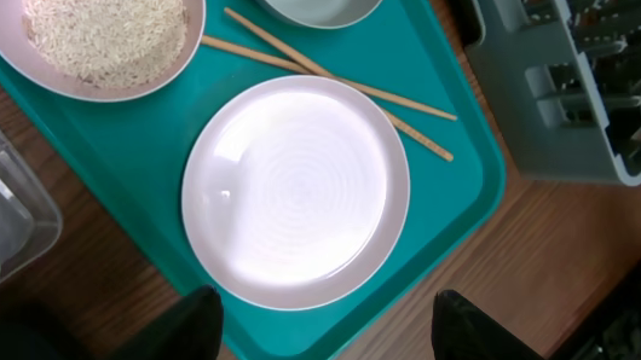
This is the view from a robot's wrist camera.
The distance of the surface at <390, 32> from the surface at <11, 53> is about 269 millimetres.
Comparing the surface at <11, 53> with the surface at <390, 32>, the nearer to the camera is the surface at <11, 53>.
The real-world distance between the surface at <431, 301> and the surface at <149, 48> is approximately 337 millimetres.
